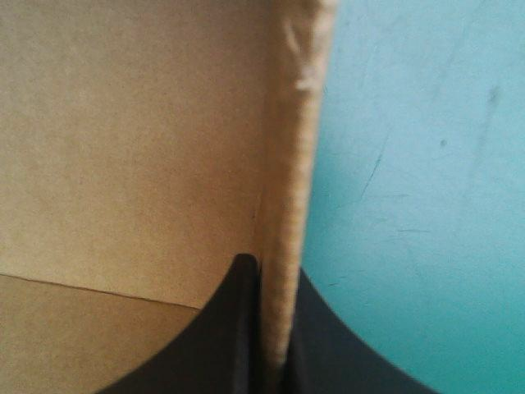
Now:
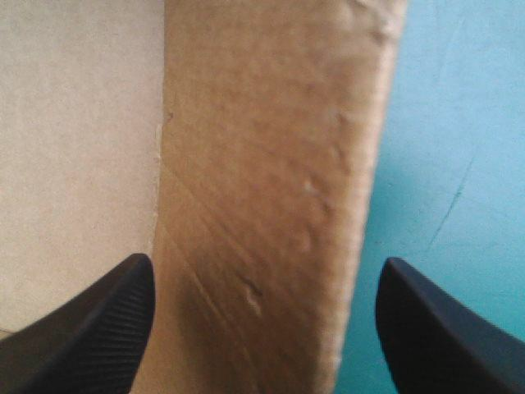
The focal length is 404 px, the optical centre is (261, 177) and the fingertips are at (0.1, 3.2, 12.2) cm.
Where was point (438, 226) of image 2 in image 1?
[366, 183]
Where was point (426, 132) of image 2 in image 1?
[356, 119]
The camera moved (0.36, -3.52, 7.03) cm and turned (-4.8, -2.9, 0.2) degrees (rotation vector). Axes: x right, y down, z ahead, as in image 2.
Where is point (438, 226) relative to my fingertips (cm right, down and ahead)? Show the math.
Match in image 1: (366, 183)
Lens distortion: small
With the camera's turn undone = (366, 183) rotated by (4.8, 2.9, -0.2) degrees = (388, 149)
Shift in y = 149 - 226 = -77 px
Pixels from centre = 149 - 177 = -28 px
Depth = (focal length × move down - pixels from centre × move ahead) / shift = (404 × (-3.52) - (-28) × 7.03) / (-77) = (-1422.08 - (-196.84)) / (-77) = -1225.24 / (-77) = 15.9 cm
Right of the camera = (x - centre x) × depth / focal length = (438 - 261) × 15.9 / 404 = 7.0 cm
Down from the camera = (y - centre y) × depth / focal length = (226 - 177) × 15.9 / 404 = 1.9 cm
Offset = (right, down, depth) - fingertips = (7.0, 1.9, 15.9) - (0.1, 3.2, 12.2) = (6.9, -1.3, 3.7) cm
If I closed now, would that point be between the fingertips? no
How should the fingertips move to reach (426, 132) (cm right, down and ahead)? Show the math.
Match in image 1: (356, 119)
Lens distortion: small
With the camera's turn undone = (356, 119) rotated by (4.8, 2.9, -0.2) degrees = (379, 83)
Shift in y = 83 - 132 = -49 px
Pixels from centre = 83 - 177 = -94 px
Depth = (focal length × move down - pixels from centre × move ahead) / shift = (404 × (-3.52) - (-94) × 7.03) / (-49) = (-1422.08 - (-660.82)) / (-49) = -761.26 / (-49) = 15.5 cm
Right of the camera = (x - centre x) × depth / focal length = (426 - 261) × 15.5 / 404 = 6.3 cm
Down from the camera = (y - centre y) × depth / focal length = (132 - 177) × 15.5 / 404 = -1.7 cm
Offset = (right, down, depth) - fingertips = (6.3, -1.7, 15.5) - (0.1, 3.2, 12.2) = (6.2, -4.9, 3.3) cm
If I closed now, would that point be between the fingertips? no
